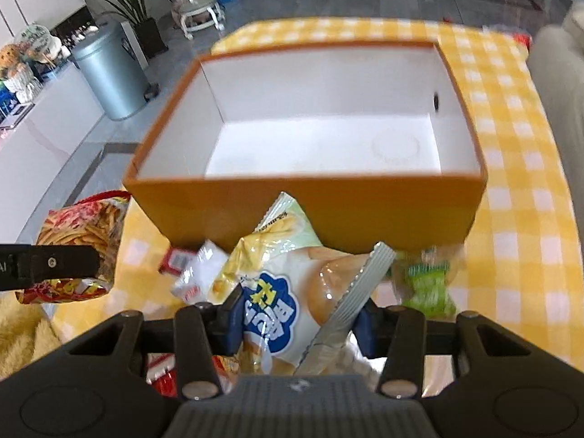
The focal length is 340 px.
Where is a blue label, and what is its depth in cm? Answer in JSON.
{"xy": [272, 310], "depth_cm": 12.2}
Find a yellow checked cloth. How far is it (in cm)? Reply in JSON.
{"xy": [521, 275], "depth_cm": 27.0}
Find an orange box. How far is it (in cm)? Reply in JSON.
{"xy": [362, 130], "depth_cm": 41.4}
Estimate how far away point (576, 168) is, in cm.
46.8
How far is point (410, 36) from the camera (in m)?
0.553
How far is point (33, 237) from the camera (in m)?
1.006
